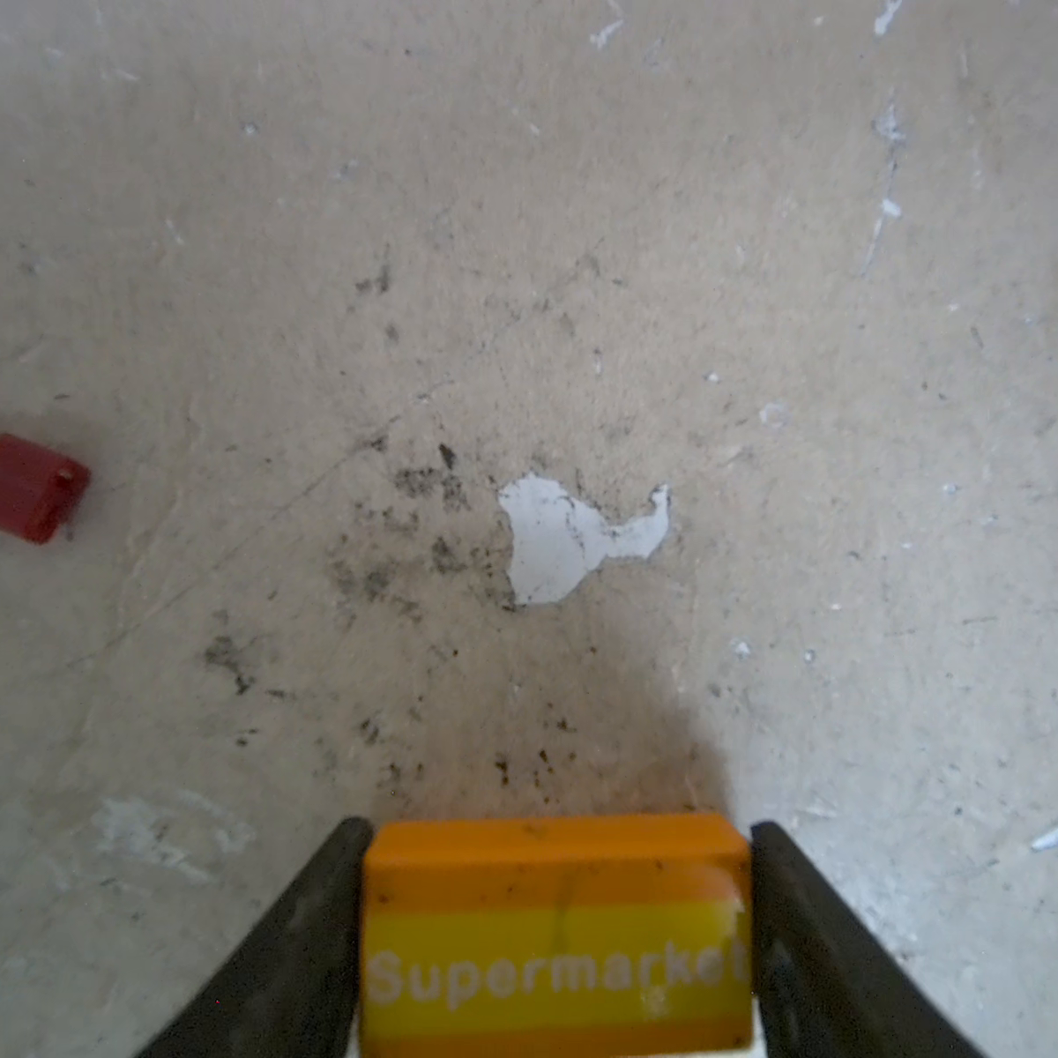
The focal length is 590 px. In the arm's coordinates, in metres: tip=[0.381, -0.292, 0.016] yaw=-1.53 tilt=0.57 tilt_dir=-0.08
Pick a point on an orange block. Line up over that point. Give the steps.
Orange block: pixel (555, 953)
Where the gripper would land: (554, 865)
Error right in the picture ≈ -0.001 m
Error up in the picture ≈ -0.005 m
Picture right, in the arm's axes = (cos(yaw), sin(yaw)) = (cos(-1.53), sin(-1.53)) = (0.041, -0.999)
Picture up, in the arm's axes = (-sin(yaw), cos(yaw)) = (0.999, 0.041)
Move = error right · picture right + error up · picture up = -0.001 · (0.041, -0.999) + (-0.005) · (0.999, 0.041) = (-0.005, 0.001) m
Target = tip + move = (0.381, -0.292) + (-0.005, 0.001) = (0.376, -0.291) m
Distance to move = √((-0.005)² + 0.001²) = 0.005 m
Lined up to begin with (within 0.02 m)? 0.005 < 0.02, so yes
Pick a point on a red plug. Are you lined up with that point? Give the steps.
Red plug: pixel (24, 488)
Where the gripper would land: (554, 865)
Error right in the picture ≈ -0.082 m
Error up in the picture ≈ 0.055 m
Picture right, in the arm's axes = (cos(yaw), sin(yaw)) = (cos(-1.53), sin(-1.53)) = (0.041, -0.999)
Picture up, in the arm's axes = (-sin(yaw), cos(yaw)) = (0.999, 0.041)
Move = error right · picture right + error up · picture up = -0.082 · (0.041, -0.999) + 0.055 · (0.999, 0.041) = (0.052, 0.084) m
Target = tip + move = (0.381, -0.292) + (0.052, 0.084) = (0.433, -0.208) m
Distance to move = √(0.052² + 0.084²) = 0.099 m
Lined up (within 0.02 m)? 0.099 ≥ 0.02, so no
